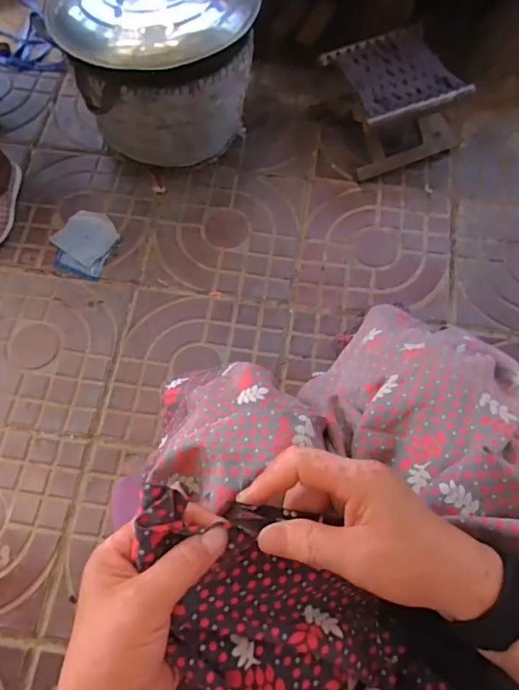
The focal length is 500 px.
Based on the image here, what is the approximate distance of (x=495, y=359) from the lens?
1.693ft

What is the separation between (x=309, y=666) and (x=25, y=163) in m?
1.152

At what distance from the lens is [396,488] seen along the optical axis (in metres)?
0.290

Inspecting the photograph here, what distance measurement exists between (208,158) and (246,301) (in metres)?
0.336

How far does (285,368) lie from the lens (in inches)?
37.53

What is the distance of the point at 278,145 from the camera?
115.8 centimetres

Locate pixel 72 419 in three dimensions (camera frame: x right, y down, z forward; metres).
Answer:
(-0.336, 0.134, 0.899)

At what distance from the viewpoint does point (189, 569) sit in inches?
11.11

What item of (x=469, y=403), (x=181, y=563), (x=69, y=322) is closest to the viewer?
(x=181, y=563)

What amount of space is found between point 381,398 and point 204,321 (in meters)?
0.615

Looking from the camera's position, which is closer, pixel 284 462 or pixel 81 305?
pixel 284 462

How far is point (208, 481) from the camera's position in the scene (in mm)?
370

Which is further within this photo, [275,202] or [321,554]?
[275,202]

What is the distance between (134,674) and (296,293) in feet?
2.660

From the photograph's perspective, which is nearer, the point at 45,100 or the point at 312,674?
the point at 312,674

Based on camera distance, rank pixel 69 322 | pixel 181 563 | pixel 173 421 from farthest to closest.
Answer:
pixel 69 322 > pixel 173 421 > pixel 181 563

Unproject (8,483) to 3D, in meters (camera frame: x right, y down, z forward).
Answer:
(-0.426, 0.235, 0.850)

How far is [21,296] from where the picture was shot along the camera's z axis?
39.09 inches

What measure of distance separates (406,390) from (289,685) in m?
0.223

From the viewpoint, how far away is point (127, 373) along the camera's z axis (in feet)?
3.061

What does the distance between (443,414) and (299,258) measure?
707 millimetres

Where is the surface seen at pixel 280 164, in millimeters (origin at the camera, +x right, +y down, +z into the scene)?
(49, -411, 1139)

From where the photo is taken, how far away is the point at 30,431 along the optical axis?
88.5 centimetres
